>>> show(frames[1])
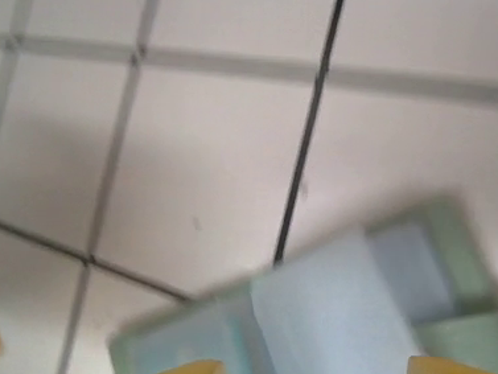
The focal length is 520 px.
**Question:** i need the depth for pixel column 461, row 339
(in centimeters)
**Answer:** 16.0 cm

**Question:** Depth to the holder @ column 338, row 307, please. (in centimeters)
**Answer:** 18.5 cm

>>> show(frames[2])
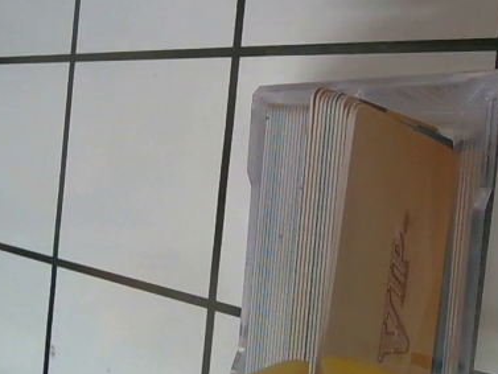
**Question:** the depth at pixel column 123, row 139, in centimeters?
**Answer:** 24.1 cm

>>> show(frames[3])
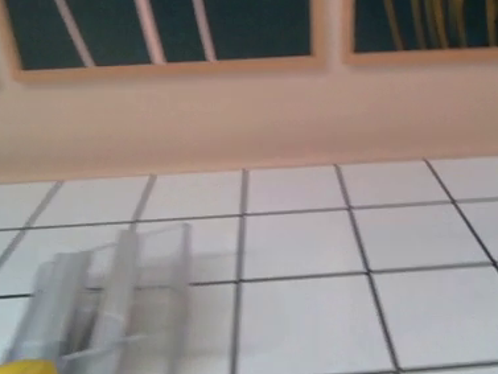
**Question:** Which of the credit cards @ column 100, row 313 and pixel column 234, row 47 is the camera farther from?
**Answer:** Pixel column 234, row 47

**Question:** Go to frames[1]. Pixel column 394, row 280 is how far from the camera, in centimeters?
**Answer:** 17.5 cm

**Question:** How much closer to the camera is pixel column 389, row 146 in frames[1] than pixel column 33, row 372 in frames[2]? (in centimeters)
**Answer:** 9.3 cm

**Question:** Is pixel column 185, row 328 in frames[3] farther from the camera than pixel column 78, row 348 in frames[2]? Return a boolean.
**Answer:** True

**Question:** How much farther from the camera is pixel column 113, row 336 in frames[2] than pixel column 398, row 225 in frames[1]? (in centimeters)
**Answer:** 6.5 cm

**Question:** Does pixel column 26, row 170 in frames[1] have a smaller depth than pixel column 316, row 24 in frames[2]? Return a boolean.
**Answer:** False

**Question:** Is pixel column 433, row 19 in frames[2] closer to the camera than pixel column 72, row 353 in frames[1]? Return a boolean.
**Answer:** True

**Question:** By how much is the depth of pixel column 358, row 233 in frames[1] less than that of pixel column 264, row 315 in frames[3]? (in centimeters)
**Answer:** 18.2 cm

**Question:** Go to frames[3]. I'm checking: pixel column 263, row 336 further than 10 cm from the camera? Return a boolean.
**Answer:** True

